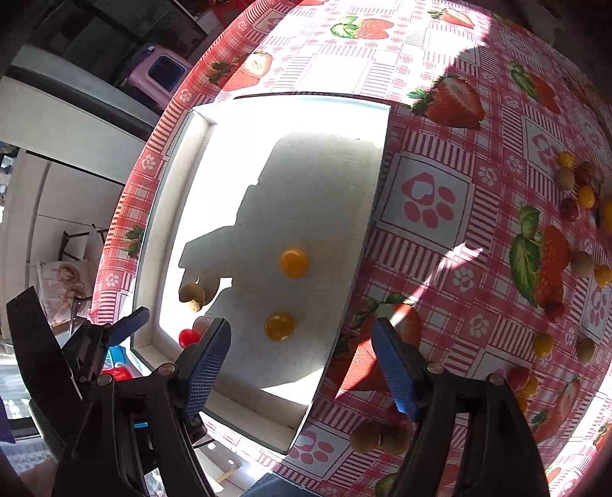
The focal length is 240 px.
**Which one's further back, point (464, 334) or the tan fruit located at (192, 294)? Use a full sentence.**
Between point (464, 334) and the tan fruit located at (192, 294), the object deeper in the scene is the tan fruit located at (192, 294).

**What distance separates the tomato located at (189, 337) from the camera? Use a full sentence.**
From where the picture was taken, the tomato located at (189, 337) is about 7.8 inches away.

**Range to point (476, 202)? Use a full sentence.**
The image puts point (476, 202) at a depth of 6.0 inches.

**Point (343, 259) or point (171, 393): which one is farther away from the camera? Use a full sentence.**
Of point (343, 259) and point (171, 393), the one with the larger depth is point (343, 259).

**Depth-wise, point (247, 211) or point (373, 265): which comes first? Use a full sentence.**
Comparing how far point (247, 211) and point (373, 265) are from the camera, the nearer is point (373, 265).

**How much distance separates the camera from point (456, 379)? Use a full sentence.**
The depth of point (456, 379) is 2.6 inches.

